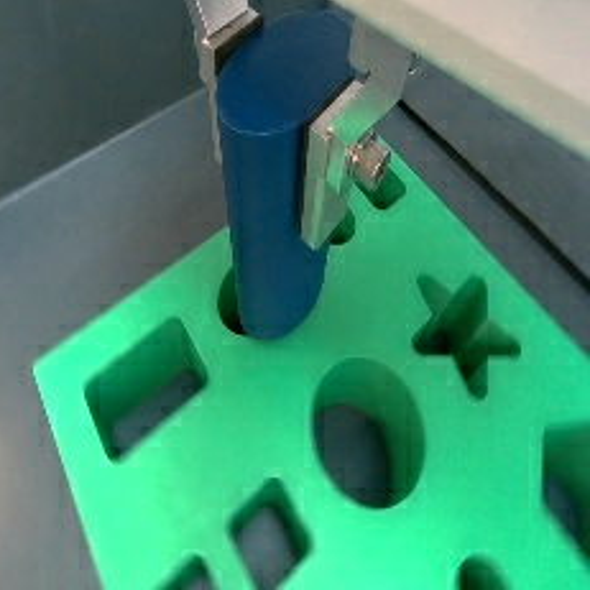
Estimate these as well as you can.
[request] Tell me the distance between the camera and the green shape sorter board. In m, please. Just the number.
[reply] 0.18
